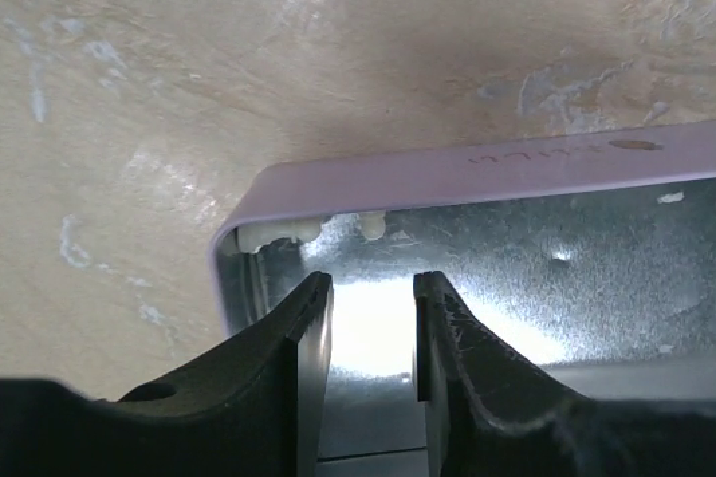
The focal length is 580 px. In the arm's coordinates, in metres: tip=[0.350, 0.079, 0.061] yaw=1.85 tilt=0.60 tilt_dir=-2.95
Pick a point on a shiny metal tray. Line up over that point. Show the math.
Shiny metal tray: pixel (692, 261)
Where the gripper would land: (378, 232)
Error right in the picture ≈ 0.110 m
Error up in the picture ≈ -0.012 m
Picture right, in the arm's axes = (cos(yaw), sin(yaw)) = (cos(1.85), sin(1.85)) = (-0.276, 0.961)
Picture up, in the arm's axes = (-sin(yaw), cos(yaw)) = (-0.961, -0.276)
Move = error right · picture right + error up · picture up = 0.110 · (-0.276, 0.961) + (-0.012) · (-0.961, -0.276) = (-0.019, 0.109) m
New position = tip + move = (0.350, 0.079) + (-0.019, 0.109) = (0.331, 0.188) m
Distance to move = √((-0.019)² + 0.109²) = 0.111 m
Already lined up (within 0.02 m)? 0.111 ≥ 0.02, so no
